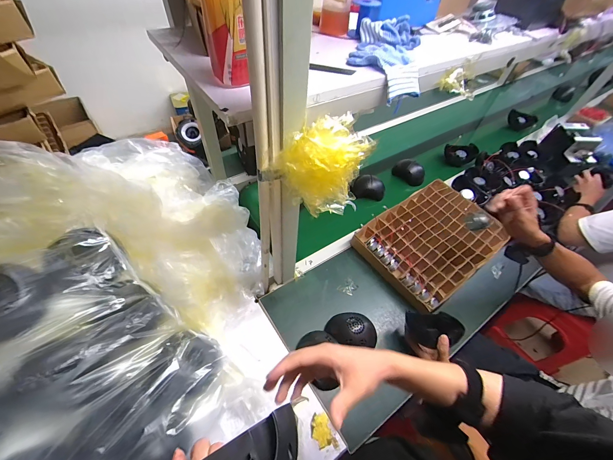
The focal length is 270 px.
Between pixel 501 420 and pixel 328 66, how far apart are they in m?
0.615

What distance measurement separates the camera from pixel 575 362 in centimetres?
114.1

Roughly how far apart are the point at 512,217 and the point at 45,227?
3.280 feet

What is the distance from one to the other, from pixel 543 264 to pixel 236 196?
0.872 m

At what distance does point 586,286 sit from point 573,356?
30.63 inches

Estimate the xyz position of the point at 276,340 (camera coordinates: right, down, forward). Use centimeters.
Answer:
(-7.4, 27.5, 66.5)

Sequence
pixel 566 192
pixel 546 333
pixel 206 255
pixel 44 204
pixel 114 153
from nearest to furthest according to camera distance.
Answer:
pixel 44 204, pixel 206 255, pixel 114 153, pixel 566 192, pixel 546 333

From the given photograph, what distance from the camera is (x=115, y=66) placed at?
2127 mm

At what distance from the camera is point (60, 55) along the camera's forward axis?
190.4 cm

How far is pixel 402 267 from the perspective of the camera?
29.92 inches

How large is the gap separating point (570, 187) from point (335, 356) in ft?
4.181

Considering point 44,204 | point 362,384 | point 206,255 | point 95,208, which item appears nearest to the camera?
point 362,384

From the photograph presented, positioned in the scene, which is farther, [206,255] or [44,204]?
[206,255]

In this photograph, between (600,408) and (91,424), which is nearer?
(91,424)

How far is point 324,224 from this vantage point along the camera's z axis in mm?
1169

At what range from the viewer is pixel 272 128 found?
37.7 cm

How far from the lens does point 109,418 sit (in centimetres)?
43.9

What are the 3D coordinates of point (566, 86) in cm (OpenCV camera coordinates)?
(165.5, -91.0, 169.6)

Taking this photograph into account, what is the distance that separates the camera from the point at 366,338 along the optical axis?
0.637m

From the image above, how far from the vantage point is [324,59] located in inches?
20.85

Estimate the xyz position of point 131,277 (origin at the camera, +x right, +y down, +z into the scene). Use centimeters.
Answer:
(-36.8, 9.9, 56.1)

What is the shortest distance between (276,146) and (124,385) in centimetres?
48.5

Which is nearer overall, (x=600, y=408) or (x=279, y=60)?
(x=279, y=60)
